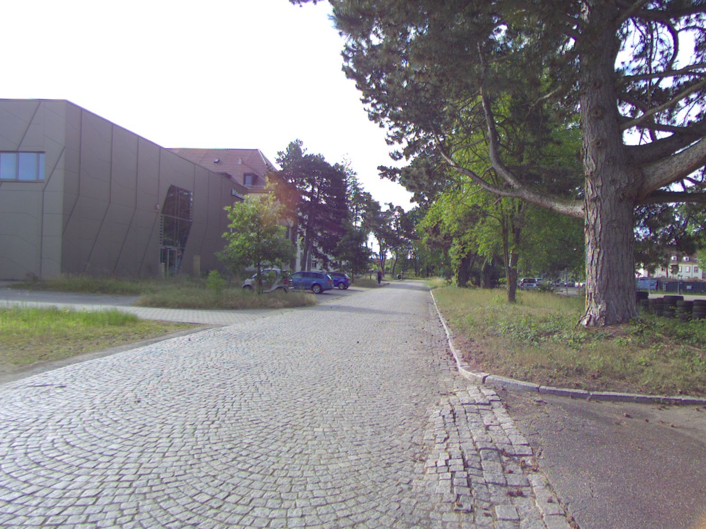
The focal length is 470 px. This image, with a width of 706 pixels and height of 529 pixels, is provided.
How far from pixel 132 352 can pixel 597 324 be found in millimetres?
8353

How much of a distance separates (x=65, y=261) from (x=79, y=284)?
663 centimetres

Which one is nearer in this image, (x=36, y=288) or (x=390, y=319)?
(x=390, y=319)

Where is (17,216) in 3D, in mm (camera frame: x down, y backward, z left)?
(-2579, -28075, 18816)

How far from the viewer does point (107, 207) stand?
3152cm

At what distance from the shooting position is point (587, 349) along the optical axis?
23.6ft

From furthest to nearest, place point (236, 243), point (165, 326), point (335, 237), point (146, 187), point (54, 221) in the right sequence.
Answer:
point (335, 237), point (146, 187), point (54, 221), point (236, 243), point (165, 326)

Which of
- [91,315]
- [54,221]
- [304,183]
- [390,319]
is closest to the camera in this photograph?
[91,315]

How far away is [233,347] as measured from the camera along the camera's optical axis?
8743mm

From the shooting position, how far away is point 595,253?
909 centimetres

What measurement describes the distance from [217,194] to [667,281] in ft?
183

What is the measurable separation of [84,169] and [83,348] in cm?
2489

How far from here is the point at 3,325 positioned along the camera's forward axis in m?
10.6

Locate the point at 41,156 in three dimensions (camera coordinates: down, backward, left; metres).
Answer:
(-5.79, -27.77, 17.29)

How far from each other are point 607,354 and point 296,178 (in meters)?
57.1

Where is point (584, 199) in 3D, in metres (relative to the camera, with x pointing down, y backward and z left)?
(-1.28, -9.36, -4.74)

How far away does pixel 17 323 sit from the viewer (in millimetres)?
10939

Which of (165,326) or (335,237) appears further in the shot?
(335,237)

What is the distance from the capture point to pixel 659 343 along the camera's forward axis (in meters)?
7.64

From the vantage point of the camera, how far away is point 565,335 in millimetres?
8149

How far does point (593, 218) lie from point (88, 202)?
29628 millimetres

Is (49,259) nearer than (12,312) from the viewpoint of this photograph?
No

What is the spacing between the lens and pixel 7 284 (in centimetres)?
2282
